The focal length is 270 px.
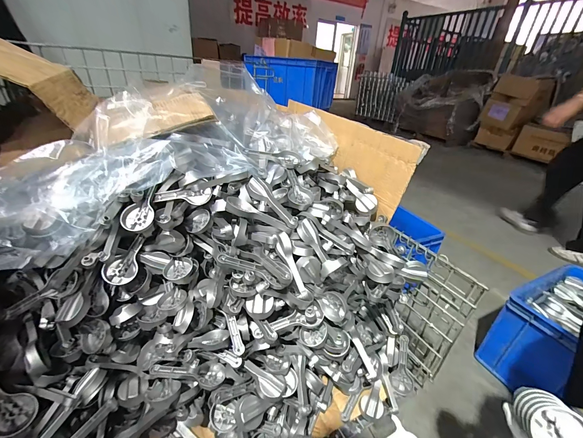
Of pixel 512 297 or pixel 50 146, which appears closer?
pixel 50 146

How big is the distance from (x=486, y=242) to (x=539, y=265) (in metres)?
0.275

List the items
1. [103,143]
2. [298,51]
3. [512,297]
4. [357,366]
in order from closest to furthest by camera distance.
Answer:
[103,143], [357,366], [512,297], [298,51]

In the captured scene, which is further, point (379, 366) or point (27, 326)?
point (379, 366)

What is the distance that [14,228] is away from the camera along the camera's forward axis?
0.450m

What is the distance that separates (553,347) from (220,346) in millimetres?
847

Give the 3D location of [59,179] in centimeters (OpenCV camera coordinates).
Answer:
(-42.3, -7.1, 48.9)

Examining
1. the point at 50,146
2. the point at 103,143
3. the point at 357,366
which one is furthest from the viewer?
the point at 357,366

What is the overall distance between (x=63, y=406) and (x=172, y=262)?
284 millimetres

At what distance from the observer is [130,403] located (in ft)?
1.687

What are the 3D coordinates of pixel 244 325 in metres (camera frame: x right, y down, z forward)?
(-0.097, 0.218, 0.553)

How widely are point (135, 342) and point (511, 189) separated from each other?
2.263 meters

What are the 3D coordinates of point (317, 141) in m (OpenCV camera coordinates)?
(0.078, -0.228, 0.797)

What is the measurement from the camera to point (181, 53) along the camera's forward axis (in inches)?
77.23

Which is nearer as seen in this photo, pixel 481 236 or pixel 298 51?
pixel 481 236

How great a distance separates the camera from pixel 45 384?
0.468 metres

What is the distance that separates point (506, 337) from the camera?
81.1 cm

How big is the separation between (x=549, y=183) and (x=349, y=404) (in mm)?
1881

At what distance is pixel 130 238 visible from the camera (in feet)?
1.772

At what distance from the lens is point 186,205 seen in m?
0.563

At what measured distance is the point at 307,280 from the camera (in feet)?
1.782

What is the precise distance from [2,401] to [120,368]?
16.0 cm

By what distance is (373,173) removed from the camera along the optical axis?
733mm
